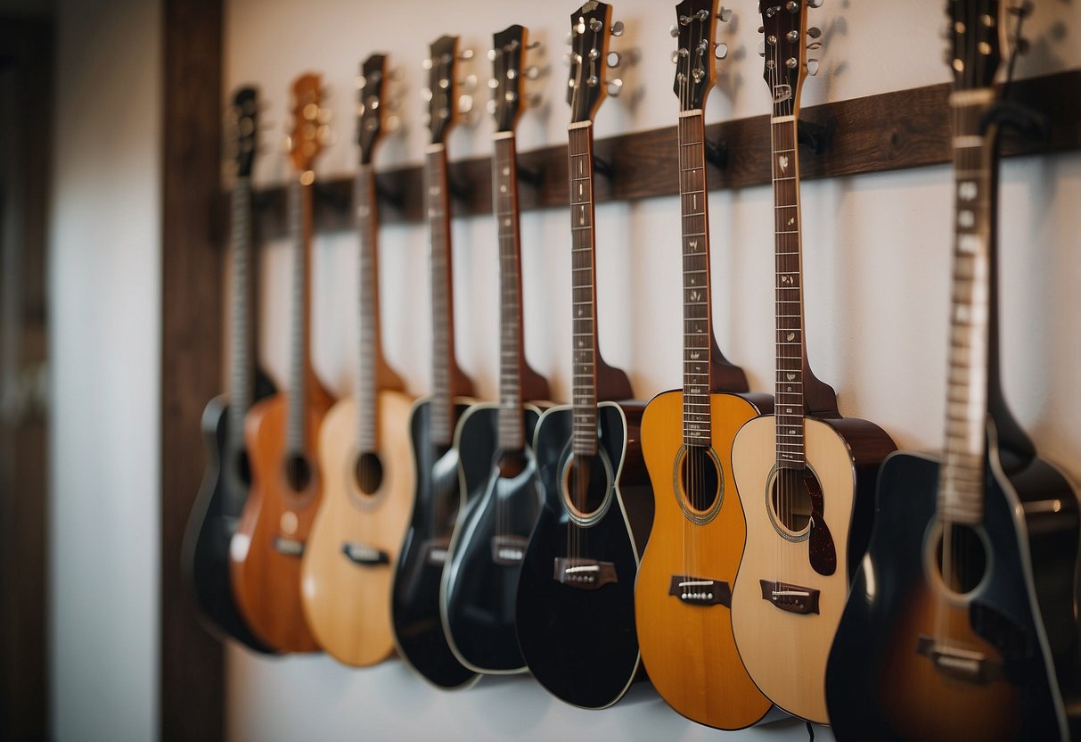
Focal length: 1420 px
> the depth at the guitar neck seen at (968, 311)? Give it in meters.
1.69 m
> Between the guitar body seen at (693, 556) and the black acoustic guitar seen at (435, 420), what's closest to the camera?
the guitar body
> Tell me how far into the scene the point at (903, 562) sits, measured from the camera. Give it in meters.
1.74 m
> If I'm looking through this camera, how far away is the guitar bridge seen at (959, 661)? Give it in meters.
1.68 m
